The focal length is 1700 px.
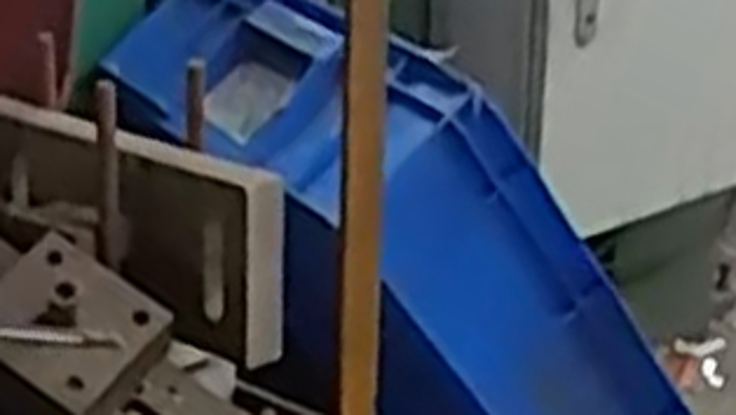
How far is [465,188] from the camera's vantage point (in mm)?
1226

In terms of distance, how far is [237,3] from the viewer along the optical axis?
4.550 ft

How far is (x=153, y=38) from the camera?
4.819 ft

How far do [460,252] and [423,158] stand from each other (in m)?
0.09

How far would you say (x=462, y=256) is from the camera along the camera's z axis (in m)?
1.27

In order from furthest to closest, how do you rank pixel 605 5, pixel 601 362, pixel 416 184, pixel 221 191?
1. pixel 605 5
2. pixel 601 362
3. pixel 416 184
4. pixel 221 191

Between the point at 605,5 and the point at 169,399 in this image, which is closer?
the point at 169,399

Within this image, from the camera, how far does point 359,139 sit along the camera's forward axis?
3.043 feet

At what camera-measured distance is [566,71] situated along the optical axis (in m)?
1.73

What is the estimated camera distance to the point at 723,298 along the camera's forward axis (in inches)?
96.43

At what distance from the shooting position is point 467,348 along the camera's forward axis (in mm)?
1320

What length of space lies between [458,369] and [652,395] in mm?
223

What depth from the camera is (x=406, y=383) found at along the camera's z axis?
138.6 cm

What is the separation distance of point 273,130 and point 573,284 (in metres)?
0.26

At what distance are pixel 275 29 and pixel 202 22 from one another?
12.3 centimetres

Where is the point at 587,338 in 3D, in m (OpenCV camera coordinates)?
(0.177, 0.106, 1.363)

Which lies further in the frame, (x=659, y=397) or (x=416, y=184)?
(x=659, y=397)

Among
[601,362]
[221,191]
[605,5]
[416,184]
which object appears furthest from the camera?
[605,5]

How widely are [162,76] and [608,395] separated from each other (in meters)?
0.46

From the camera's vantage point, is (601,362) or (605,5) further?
(605,5)

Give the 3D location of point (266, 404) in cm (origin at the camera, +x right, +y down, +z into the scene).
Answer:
(-6.0, 11.5, 99.0)

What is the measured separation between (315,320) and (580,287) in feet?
0.86

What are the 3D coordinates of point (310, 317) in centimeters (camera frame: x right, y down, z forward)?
(-3.9, 7.6, 116.2)
